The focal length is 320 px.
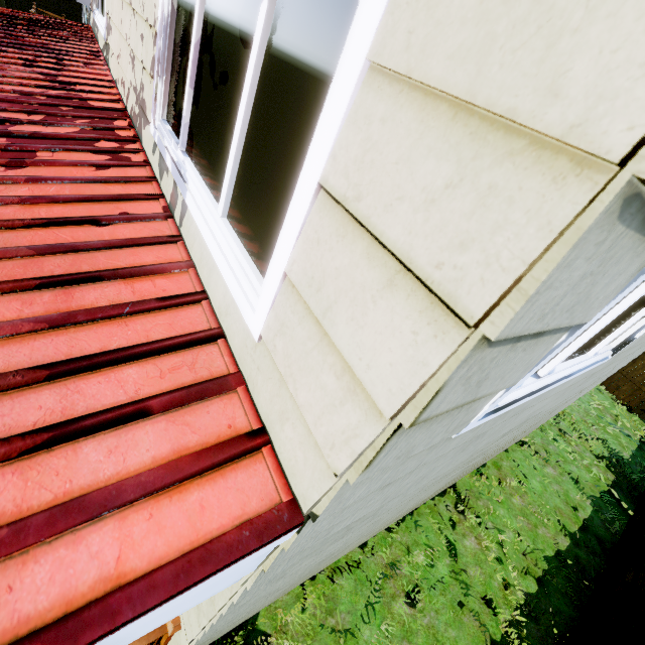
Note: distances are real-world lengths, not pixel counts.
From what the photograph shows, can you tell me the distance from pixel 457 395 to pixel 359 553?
503cm

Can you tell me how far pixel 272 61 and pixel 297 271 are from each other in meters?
0.70

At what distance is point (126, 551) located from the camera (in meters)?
0.77

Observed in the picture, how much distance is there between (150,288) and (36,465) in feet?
2.48

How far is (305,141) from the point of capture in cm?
90

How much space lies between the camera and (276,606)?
3.81 m

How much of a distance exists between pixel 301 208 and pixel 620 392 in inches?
640

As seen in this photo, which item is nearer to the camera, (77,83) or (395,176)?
(395,176)

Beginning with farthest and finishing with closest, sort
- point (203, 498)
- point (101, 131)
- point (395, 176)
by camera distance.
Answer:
point (101, 131) > point (203, 498) > point (395, 176)

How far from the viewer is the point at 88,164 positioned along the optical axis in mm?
2031

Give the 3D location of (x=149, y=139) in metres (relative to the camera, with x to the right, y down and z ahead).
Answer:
(-1.21, -1.28, 2.26)

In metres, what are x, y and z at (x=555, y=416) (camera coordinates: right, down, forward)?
(6.85, 2.77, 9.47)

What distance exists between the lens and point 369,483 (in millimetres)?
950

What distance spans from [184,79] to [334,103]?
4.96 ft

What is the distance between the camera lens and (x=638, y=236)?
0.53 meters

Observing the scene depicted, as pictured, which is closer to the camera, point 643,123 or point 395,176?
point 643,123

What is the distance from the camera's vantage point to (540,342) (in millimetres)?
745

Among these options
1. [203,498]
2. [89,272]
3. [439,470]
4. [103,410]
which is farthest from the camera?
[439,470]

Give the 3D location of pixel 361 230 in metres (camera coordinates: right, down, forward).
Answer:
(0.08, -0.20, 0.68)

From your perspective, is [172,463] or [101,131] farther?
[101,131]

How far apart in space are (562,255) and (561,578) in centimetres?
782

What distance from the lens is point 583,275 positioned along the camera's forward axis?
0.51 metres

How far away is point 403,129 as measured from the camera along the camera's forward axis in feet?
1.90
